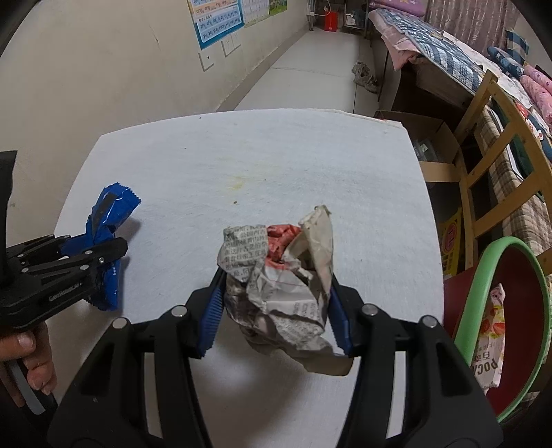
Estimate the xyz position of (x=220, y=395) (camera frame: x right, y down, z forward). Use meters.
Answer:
(-0.045, 0.148, 0.125)

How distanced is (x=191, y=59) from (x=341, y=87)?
84.2cm

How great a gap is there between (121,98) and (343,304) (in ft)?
2.205

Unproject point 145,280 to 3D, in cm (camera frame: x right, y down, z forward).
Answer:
(-12.6, 6.2, 17.4)

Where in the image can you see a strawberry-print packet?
[490, 338]

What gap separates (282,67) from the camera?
1196 mm

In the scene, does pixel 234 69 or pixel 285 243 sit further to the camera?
pixel 234 69

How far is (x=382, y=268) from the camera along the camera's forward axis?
163 millimetres

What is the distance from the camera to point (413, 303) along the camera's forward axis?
14.5cm

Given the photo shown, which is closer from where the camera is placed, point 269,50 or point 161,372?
point 161,372

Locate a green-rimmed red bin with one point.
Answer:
[517, 310]

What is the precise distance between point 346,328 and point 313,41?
223.1 cm

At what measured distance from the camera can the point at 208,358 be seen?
14.1 centimetres

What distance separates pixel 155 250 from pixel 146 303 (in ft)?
0.180

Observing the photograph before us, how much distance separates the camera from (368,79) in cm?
98.2

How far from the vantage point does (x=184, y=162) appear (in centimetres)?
23.4

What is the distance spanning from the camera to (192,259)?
180 millimetres

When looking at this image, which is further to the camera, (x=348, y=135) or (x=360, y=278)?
(x=348, y=135)

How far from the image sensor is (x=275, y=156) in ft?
0.736
